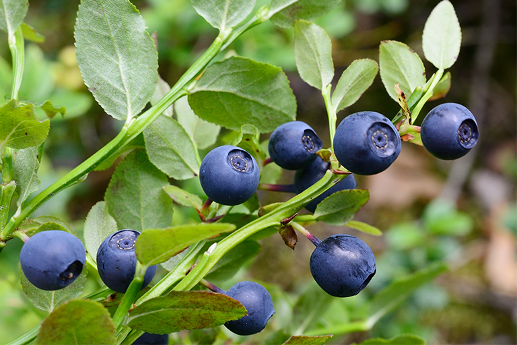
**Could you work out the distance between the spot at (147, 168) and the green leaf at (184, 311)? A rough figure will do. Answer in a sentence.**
The estimated distance from the green leaf at (184, 311) to the spot at (147, 168) is 3 centimeters.

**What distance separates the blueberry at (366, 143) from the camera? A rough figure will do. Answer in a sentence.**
From the viewpoint of this photo, the blueberry at (366, 143) is 8 centimeters away.

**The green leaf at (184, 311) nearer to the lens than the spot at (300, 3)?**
yes

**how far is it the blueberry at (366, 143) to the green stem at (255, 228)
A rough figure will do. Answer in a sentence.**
The distance of the blueberry at (366, 143) from the green stem at (255, 228) is about 2 centimeters.

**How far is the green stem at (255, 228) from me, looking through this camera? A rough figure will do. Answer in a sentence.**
From where the picture was taken, the green stem at (255, 228) is about 8 centimeters away.

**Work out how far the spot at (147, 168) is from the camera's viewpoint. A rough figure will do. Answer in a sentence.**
The spot at (147, 168) appears at a camera distance of 10 centimeters.

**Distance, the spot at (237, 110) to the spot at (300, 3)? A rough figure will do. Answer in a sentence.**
The straight-line distance between the spot at (237, 110) and the spot at (300, 3) is 2 centimeters.

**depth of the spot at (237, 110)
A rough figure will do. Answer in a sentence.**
The picture puts the spot at (237, 110) at a depth of 10 centimeters.

